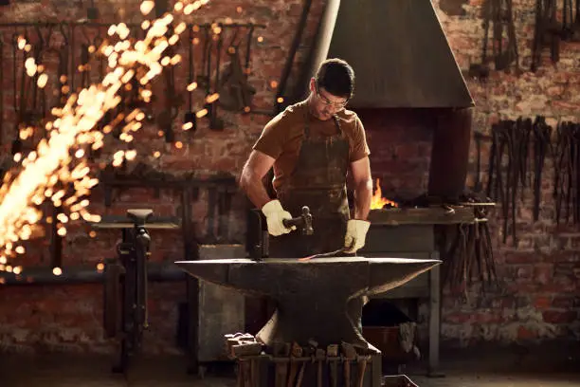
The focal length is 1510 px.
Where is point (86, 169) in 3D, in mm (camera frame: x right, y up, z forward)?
(-1323, 157, 9810)

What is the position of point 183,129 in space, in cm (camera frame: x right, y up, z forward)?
(-70, 42, 996)

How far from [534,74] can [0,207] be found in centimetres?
374

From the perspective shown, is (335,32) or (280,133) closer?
(280,133)

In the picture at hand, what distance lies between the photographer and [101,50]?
387 inches

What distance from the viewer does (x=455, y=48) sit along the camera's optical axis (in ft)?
33.6

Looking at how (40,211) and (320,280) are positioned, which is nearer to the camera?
(320,280)

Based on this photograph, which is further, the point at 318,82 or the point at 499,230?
the point at 499,230

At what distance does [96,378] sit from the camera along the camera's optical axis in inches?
359

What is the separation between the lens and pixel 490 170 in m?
10.3

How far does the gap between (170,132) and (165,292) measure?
1.07 m

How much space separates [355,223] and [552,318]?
4.04 m

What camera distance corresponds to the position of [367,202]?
23.0 ft

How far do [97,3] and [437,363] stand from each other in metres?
3.21

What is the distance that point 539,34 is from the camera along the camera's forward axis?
10.4 metres

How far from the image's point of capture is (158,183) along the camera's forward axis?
9.90 m

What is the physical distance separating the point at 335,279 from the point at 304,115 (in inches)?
34.2

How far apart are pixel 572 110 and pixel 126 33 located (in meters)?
3.14

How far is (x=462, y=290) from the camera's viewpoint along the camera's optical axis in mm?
10233

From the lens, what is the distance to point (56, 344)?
32.6 feet

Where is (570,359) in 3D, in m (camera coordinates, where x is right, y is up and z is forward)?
(1.89, -1.12, 10.18)
